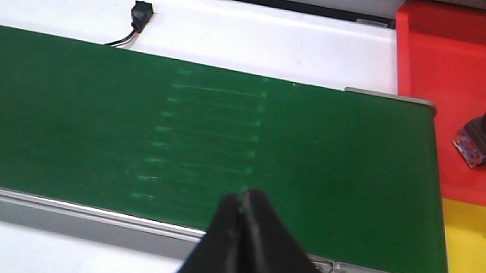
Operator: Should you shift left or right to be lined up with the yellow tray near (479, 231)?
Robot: right
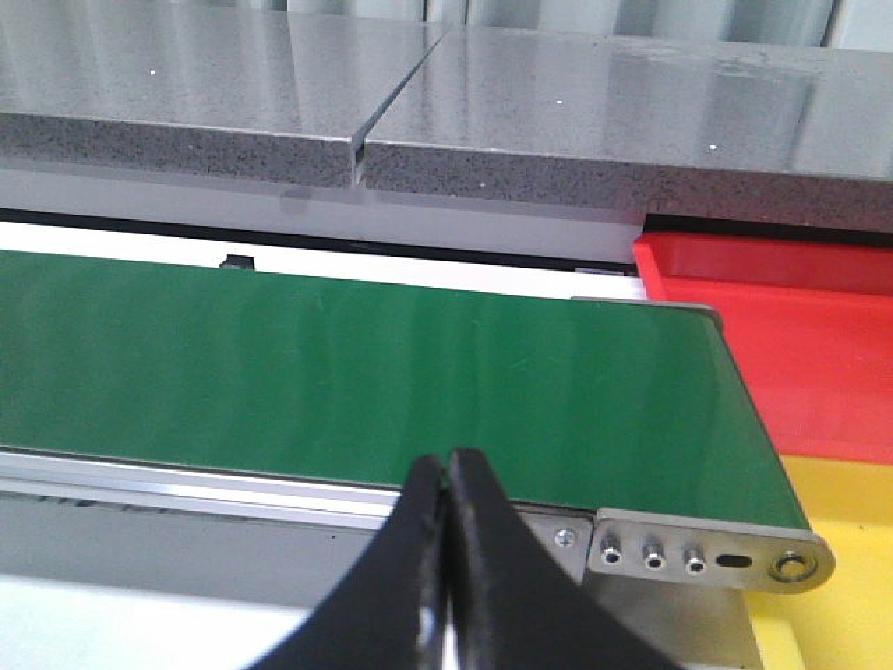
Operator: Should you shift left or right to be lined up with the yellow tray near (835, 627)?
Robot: right
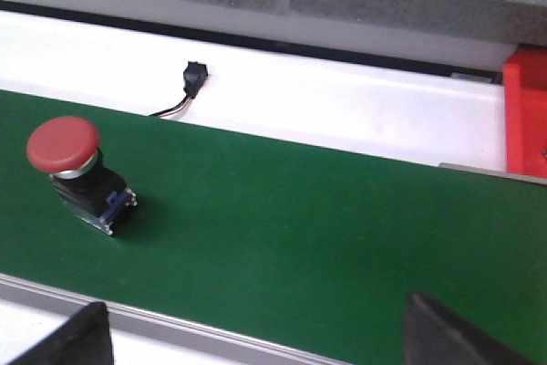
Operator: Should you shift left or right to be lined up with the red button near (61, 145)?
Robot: left
